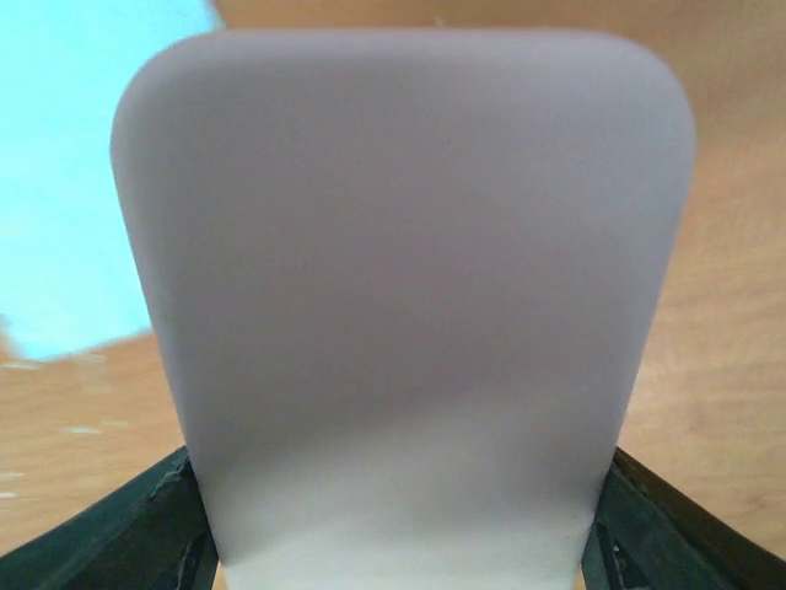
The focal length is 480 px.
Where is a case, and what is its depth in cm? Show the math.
Location: (405, 283)
Edges: (149, 310), (653, 310)
Size in pixels = 653 − 149 = 504 px
True size ≈ 7.0 cm
Distance from the camera = focal length × true size / size in pixels = 480 × 7.0 / 504 = 6.7 cm
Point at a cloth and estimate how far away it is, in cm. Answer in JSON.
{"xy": [74, 184], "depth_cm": 17.4}
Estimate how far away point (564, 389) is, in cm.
7.1
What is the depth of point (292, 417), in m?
0.071
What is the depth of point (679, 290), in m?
0.156
